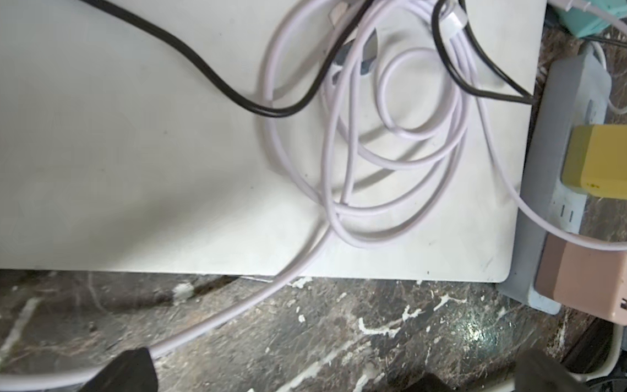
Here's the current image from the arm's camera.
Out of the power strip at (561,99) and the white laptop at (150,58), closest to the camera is the white laptop.
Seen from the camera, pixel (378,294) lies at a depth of 8.5 inches.
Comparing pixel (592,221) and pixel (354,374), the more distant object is pixel (592,221).
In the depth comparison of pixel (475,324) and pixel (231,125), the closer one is pixel (231,125).
